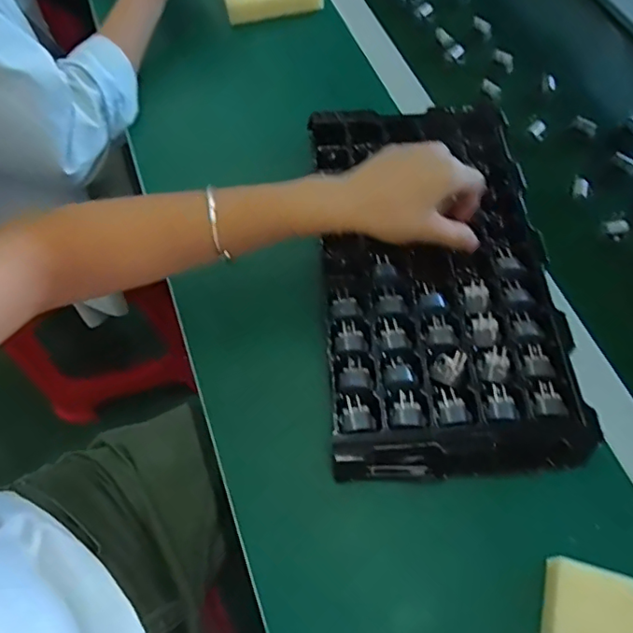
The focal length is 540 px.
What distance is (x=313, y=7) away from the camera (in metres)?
0.681

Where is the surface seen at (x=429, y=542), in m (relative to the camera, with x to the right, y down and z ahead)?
(0.092, 0.186, 0.442)

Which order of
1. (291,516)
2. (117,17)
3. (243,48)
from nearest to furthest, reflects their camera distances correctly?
(291,516) → (117,17) → (243,48)

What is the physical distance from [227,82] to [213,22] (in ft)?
0.253

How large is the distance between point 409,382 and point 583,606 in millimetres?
188

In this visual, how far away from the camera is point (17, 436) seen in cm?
116.3

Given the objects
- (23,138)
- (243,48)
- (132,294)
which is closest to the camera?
(23,138)

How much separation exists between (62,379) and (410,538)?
882 mm

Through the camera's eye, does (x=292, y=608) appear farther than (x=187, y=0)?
No

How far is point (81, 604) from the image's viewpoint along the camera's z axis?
0.356 m

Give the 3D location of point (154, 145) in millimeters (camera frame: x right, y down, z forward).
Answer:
(-222, -235, 738)

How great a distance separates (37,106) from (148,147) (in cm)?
23.2

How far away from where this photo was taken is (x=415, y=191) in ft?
1.365

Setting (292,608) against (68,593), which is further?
(292,608)

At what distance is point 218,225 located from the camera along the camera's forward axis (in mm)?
387

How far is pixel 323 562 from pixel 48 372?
82.6 centimetres

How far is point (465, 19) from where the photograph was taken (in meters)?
0.673

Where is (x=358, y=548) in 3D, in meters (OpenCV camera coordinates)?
(0.035, 0.197, 0.456)

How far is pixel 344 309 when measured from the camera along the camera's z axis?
0.464 meters

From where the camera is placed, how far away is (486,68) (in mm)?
645

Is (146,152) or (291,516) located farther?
(146,152)

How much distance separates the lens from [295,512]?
0.480 meters

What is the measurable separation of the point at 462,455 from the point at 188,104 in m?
0.574
